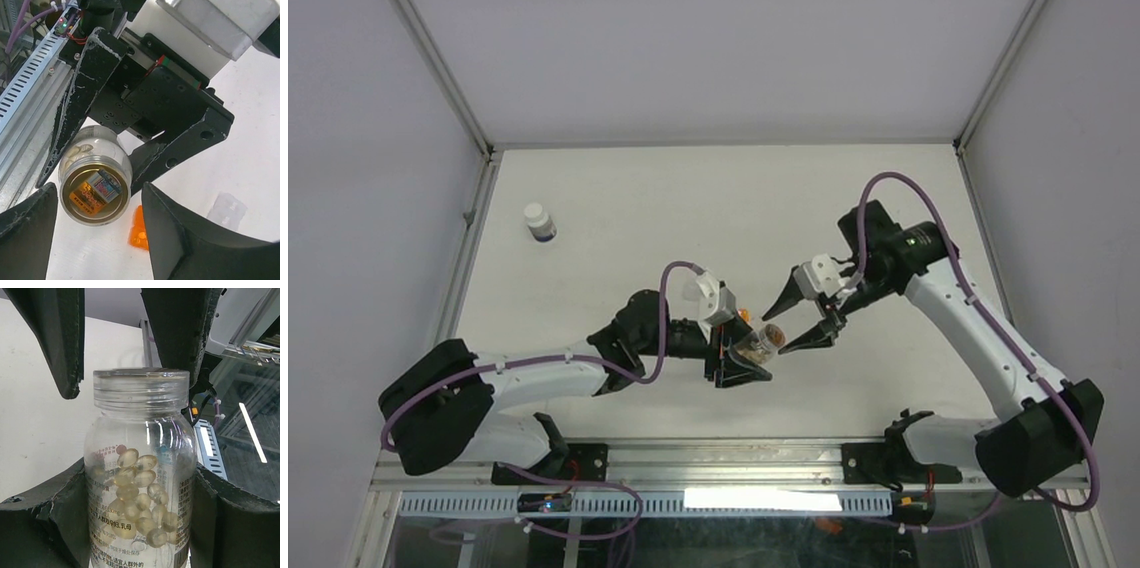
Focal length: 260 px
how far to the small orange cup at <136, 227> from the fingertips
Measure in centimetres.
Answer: 23cm from the fingertips.
